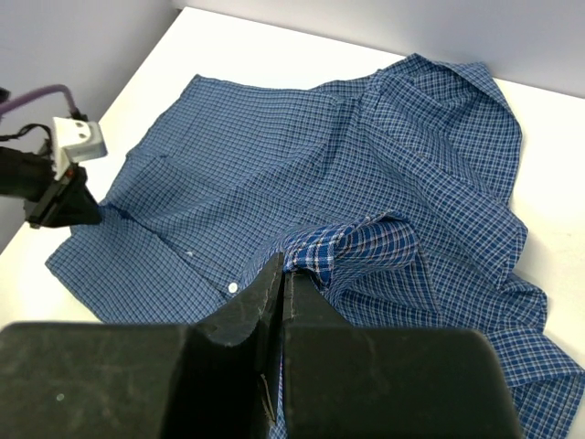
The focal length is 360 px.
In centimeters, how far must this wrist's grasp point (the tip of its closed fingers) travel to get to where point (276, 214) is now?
31.7

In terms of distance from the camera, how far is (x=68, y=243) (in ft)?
1.935

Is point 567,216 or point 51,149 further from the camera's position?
point 51,149

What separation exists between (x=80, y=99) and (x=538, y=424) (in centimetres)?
86.0

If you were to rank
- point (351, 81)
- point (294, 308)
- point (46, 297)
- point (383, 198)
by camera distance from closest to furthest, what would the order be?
point (294, 308), point (383, 198), point (351, 81), point (46, 297)

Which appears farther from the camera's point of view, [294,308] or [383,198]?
[383,198]

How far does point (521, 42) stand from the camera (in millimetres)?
360

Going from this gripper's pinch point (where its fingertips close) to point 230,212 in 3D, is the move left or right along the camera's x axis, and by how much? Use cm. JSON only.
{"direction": "left", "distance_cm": 9.0}

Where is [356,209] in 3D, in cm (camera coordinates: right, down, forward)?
(6.6, -0.8, 42.1)

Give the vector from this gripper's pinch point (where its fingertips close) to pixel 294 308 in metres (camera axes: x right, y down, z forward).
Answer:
(0.004, 0.003, -0.061)

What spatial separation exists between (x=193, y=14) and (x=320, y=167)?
484mm

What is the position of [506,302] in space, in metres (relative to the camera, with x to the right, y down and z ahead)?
(0.192, 0.079, 0.331)

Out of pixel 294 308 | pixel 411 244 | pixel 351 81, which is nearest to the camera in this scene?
pixel 294 308

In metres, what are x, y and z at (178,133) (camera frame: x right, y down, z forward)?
(-0.202, -0.137, 0.593)

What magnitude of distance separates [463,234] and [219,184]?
1.082 ft

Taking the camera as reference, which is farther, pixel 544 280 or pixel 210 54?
pixel 210 54

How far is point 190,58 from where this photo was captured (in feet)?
2.161

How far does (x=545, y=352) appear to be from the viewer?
30.3 cm

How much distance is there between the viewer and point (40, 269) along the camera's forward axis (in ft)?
1.977

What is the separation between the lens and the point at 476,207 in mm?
338

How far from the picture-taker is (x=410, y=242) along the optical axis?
0.177 metres

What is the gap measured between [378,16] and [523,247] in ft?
1.045

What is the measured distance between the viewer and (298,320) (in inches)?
3.12

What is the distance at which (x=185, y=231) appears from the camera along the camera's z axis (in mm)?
510

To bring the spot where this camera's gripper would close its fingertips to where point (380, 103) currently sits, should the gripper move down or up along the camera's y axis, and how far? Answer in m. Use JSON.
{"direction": "up", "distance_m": 0.152}

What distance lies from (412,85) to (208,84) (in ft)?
1.148

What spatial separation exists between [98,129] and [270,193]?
0.221 m
